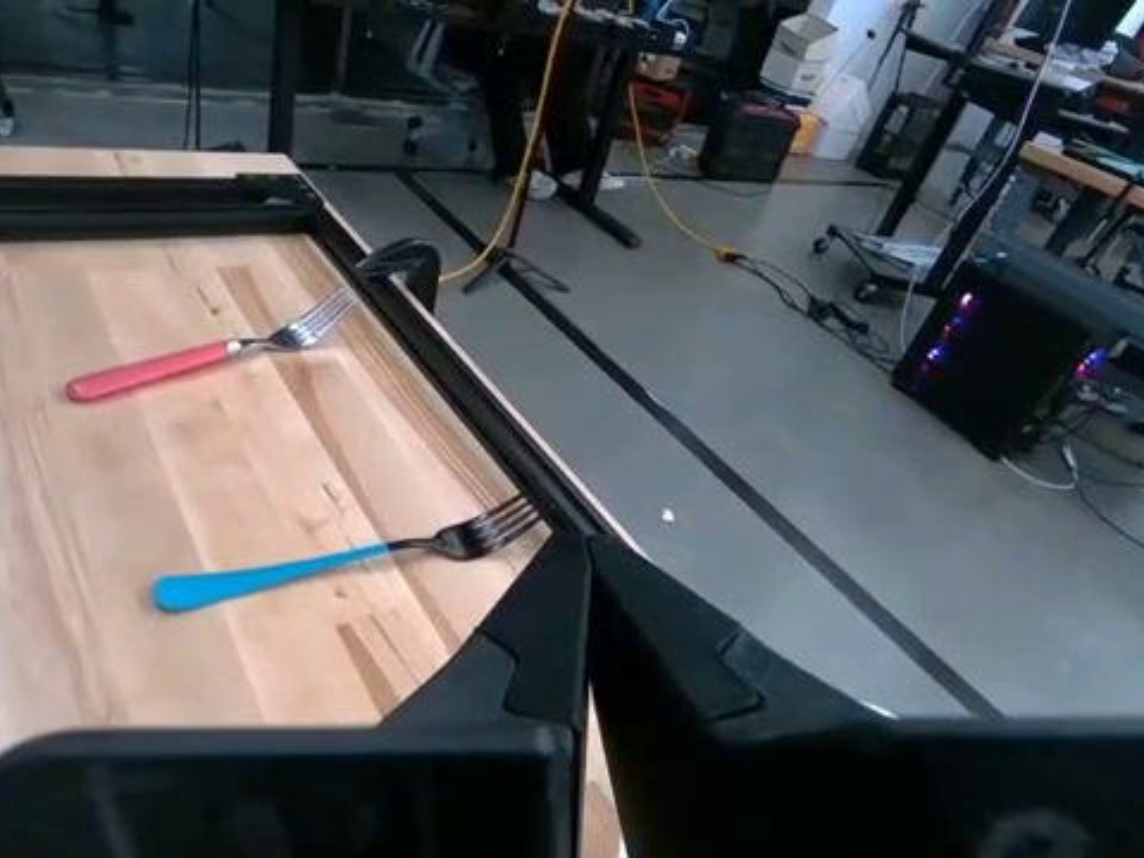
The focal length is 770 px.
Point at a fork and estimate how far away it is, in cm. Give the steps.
Location: (475, 537)
Opposite edges: (157, 605), (540, 517)
Size in the image = sqrt((540 - 157)^2 + (605 - 517)^2) = 393 px
Actual size ≈ 20.2 cm
Distance from the camera = focal length * actual size / size in the image = 770 * 20.2 / 393 = 39.6 cm
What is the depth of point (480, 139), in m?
3.574
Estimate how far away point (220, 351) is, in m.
0.499
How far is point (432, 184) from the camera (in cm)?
335.4
